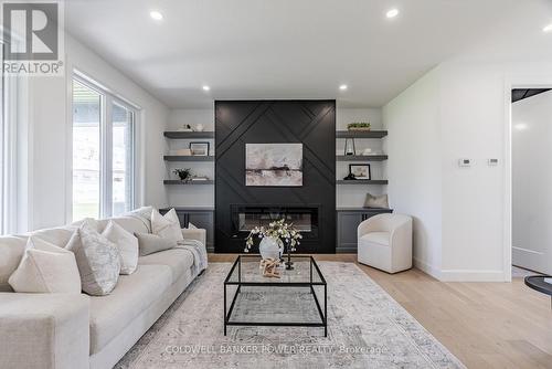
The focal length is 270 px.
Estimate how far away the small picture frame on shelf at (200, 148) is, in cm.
539.1
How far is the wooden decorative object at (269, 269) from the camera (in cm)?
260.0
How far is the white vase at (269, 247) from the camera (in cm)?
292.6
